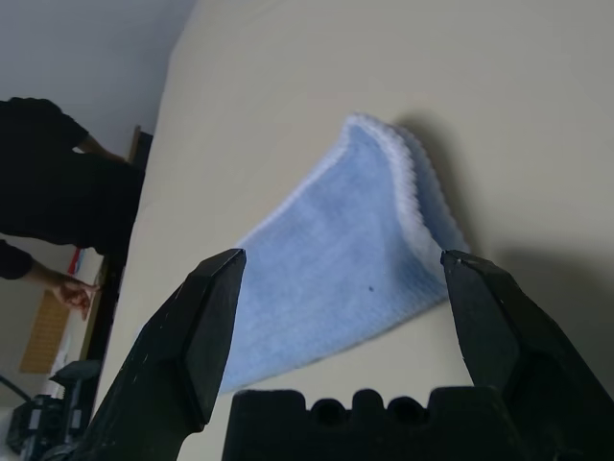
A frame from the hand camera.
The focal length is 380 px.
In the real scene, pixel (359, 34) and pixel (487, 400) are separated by 0.259 metres, point to point.
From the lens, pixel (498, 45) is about 0.163 metres away.
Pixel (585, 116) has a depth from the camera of 0.126 metres.
